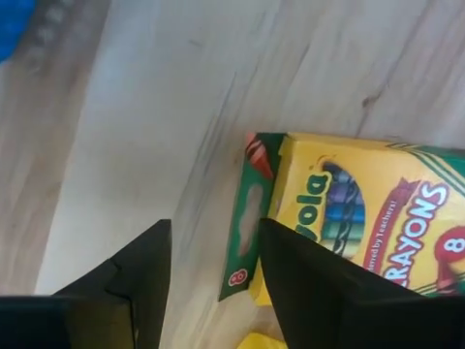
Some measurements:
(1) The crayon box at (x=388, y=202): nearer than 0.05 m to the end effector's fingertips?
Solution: no
